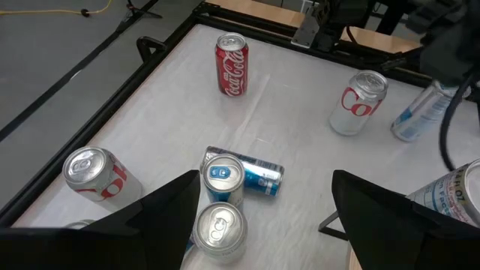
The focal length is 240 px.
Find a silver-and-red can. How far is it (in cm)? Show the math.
Pixel: (360, 101)
Edges: (337, 133), (377, 72)
Size in the image = √((377 − 337)² + (133 − 72)²) = 73 px
Real size ≈ 13.1 cm
Depth = focal length × real size / size in the image = 240 × 13.1 / 73 = 43.1 cm
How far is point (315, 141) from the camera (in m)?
0.481
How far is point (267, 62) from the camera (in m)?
0.597
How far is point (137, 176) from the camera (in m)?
0.434
